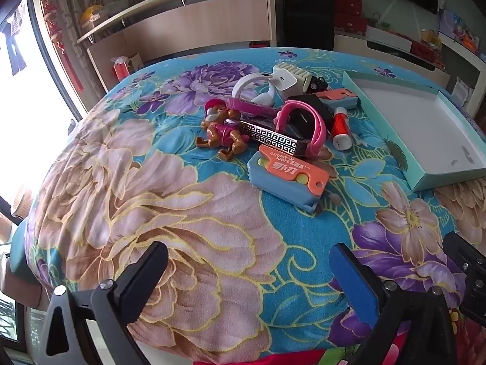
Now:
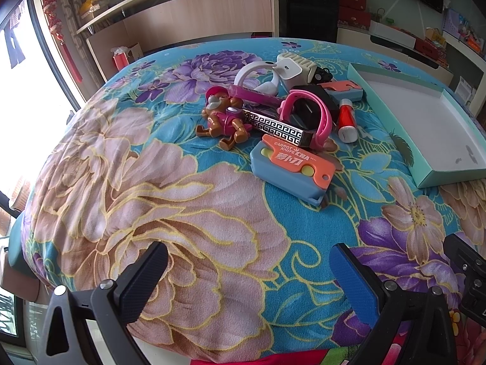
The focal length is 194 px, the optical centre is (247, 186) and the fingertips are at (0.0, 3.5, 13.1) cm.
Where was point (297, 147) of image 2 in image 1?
[292, 156]
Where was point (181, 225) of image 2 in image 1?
[182, 232]
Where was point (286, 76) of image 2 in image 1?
[281, 87]
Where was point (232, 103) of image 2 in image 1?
[230, 115]
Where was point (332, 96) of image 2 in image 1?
[327, 105]
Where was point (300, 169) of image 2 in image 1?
[295, 178]
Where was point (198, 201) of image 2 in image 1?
[199, 209]
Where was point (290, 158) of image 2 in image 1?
[286, 167]
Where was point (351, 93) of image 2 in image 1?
[346, 101]
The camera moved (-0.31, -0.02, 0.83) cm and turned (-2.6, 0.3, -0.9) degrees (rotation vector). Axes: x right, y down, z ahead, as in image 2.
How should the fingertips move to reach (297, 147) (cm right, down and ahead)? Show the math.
Match in image 1: (292, 156)
Lens distortion: small
With the camera's turn undone = (292, 156) rotated by (2.6, -0.3, 0.9) degrees = (292, 148)
Parallax in x = 292 − 297 = -5 px, too small to triangulate
Depth ≈ 15.9 cm
Right of the camera = (x − centre x) × depth ÷ focal length = (297 − 247) × 15.9 ÷ 194 = 4.1 cm
Down from the camera = (y − centre y) × depth ÷ focal length = (147 − 186) × 15.9 ÷ 194 = -3.2 cm
From the fingertips = (right, down, depth) − fingertips = (4.1, -3.2, 15.9) − (0.0, 3.5, 13.1) = (4.1, -6.7, 2.8) cm
Would closing now pinch that exact spot? no
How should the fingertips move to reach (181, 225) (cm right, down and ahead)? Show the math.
Match in image 1: (182, 232)
Lens distortion: small
With the camera's turn undone = (182, 232) rotated by (2.6, -0.3, 0.9) degrees = (181, 222)
Parallax in y = 222 − 225 = -3 px, too small to triangulate
Depth ≈ 15.0 cm
Right of the camera ≈ -5.4 cm
Down from the camera ≈ 3.2 cm
From the fingertips = (right, down, depth) − fingertips = (-5.4, 3.2, 15.0) − (0.0, 3.5, 13.1) = (-5.4, -0.3, 1.9) cm
Would closing now pinch that exact spot? no
